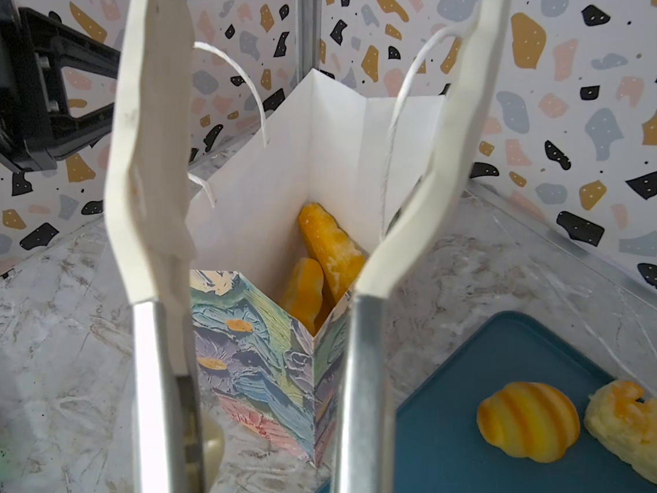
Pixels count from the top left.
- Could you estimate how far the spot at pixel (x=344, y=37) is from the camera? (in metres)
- The spot at pixel (x=344, y=37) has a depth from the camera of 0.696 metres.
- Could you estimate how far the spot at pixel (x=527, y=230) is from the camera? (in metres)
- The spot at pixel (x=527, y=230) has a depth from the camera of 0.587 metres.
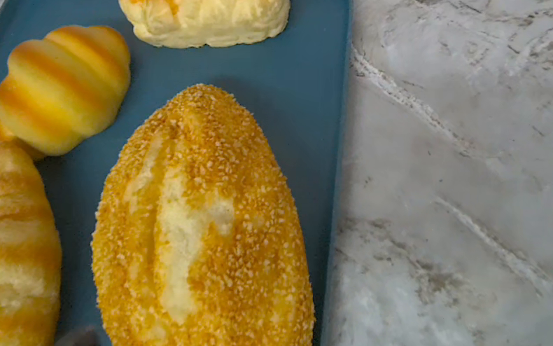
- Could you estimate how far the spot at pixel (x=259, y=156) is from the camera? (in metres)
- The spot at pixel (x=259, y=156) has a depth from the camera of 0.251 metres.
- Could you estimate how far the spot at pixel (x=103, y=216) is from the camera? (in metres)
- The spot at pixel (x=103, y=216) has a depth from the camera of 0.238 metres.
